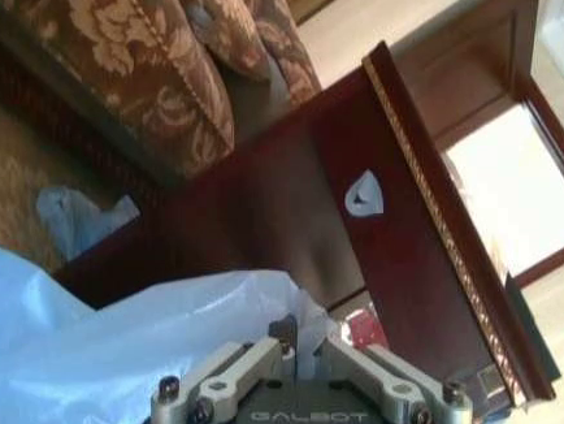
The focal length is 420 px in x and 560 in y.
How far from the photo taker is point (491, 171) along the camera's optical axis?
3.160 metres

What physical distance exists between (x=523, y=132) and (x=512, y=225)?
568 millimetres

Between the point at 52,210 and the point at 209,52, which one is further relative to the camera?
the point at 209,52

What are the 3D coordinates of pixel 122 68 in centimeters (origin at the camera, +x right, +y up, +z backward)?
(-33.1, 22.4, -86.5)

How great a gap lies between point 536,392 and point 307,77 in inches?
43.35

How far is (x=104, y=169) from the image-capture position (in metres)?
1.201

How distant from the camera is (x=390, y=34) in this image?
2723mm

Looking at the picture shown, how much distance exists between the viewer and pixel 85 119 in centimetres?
103.6

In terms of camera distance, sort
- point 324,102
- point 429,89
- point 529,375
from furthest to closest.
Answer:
point 429,89 → point 324,102 → point 529,375

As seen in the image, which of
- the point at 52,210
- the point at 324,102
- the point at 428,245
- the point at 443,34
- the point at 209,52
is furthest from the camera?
the point at 443,34

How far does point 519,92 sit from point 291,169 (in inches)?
120.98

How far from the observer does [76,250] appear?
3.348ft

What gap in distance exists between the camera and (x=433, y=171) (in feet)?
2.127

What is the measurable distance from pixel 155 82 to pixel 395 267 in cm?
61.5

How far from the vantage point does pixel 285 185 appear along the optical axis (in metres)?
0.784

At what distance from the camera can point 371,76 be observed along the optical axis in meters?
0.726

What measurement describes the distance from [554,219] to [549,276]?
1.087 ft

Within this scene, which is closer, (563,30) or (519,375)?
(519,375)

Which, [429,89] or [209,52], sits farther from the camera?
[429,89]

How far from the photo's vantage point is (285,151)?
744mm

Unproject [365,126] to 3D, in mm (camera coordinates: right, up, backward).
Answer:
(140, 108, -708)

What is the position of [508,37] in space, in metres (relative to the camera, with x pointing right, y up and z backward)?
(1.482, 0.859, -2.749)

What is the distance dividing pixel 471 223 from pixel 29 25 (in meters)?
0.764
